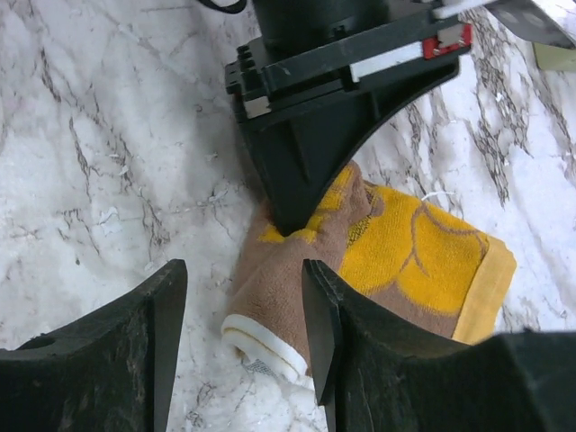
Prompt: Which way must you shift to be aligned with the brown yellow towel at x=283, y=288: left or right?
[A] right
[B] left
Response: A

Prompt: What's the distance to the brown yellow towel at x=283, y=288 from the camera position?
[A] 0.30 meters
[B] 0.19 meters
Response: B

